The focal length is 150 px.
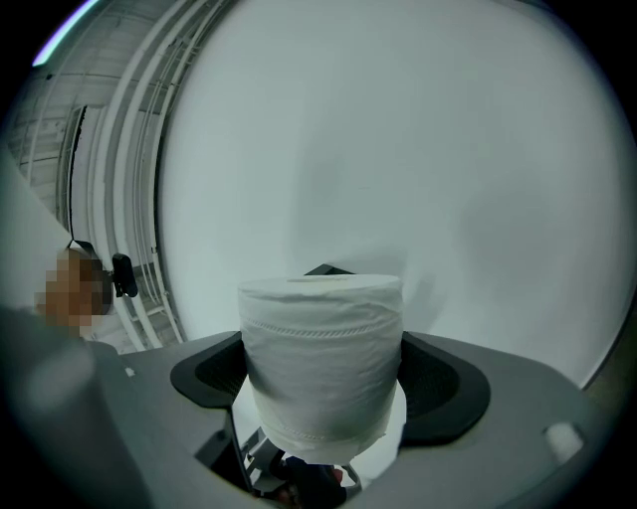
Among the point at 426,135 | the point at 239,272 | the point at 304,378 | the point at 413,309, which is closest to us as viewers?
the point at 304,378

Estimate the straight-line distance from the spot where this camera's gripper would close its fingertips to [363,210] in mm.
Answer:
167

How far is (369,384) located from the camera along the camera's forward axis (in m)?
0.07

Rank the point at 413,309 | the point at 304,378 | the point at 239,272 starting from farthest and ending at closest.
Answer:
the point at 239,272, the point at 413,309, the point at 304,378

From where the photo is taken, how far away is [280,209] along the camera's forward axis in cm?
24.9

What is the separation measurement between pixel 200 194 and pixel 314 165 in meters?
0.34

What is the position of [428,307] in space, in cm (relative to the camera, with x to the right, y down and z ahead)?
(17.2, 8.3, 20.1)

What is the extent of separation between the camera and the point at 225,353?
6.7 centimetres

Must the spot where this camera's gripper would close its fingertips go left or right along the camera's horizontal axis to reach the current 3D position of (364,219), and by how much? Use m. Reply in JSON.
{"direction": "right", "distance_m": 0.071}

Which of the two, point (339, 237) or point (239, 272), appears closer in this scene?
point (339, 237)

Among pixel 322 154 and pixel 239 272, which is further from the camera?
pixel 239 272

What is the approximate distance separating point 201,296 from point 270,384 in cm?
55.3

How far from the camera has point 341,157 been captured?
19.4 centimetres

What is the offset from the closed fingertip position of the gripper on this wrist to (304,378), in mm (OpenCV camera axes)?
(-1, 10, -42)

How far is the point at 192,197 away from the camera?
0.35 meters

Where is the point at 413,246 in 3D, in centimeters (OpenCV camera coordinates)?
(13.1, -1.3, 19.2)

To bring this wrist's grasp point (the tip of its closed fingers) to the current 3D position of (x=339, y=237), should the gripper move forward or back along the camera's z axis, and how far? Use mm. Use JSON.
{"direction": "forward", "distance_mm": 119}

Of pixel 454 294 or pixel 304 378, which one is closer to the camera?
pixel 304 378

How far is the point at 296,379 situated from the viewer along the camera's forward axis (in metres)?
0.07

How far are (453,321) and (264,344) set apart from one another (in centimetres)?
28.4

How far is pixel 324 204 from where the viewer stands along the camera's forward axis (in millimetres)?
220

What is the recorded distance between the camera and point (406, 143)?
0.521 ft

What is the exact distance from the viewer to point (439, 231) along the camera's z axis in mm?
174

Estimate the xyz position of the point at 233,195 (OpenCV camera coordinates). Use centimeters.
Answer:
(-18.4, -12.8, 28.2)

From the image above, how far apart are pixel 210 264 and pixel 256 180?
0.29m

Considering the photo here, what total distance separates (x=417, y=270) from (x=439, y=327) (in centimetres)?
11.5

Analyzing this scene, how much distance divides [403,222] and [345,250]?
0.303 feet
